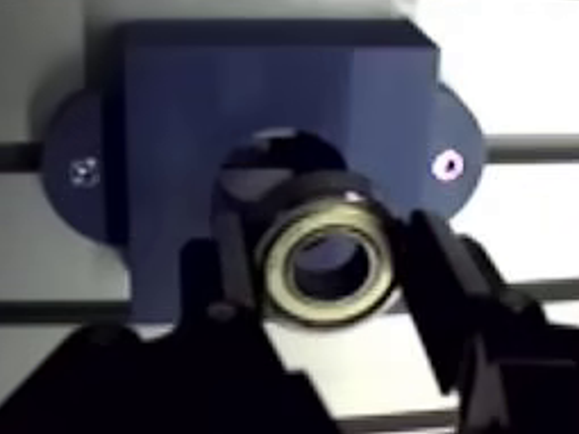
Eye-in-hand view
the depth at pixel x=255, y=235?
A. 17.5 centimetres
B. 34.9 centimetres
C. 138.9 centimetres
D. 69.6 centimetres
A. 17.5 centimetres
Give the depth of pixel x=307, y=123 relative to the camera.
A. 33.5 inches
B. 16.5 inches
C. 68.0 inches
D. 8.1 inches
D. 8.1 inches
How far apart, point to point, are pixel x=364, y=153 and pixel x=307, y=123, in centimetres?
1.7 centimetres.
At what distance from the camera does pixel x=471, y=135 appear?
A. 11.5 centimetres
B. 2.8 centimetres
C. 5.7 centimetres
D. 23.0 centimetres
D. 23.0 centimetres
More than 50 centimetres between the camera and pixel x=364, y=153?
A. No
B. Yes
A. No
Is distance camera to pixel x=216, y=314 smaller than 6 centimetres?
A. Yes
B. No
B. No
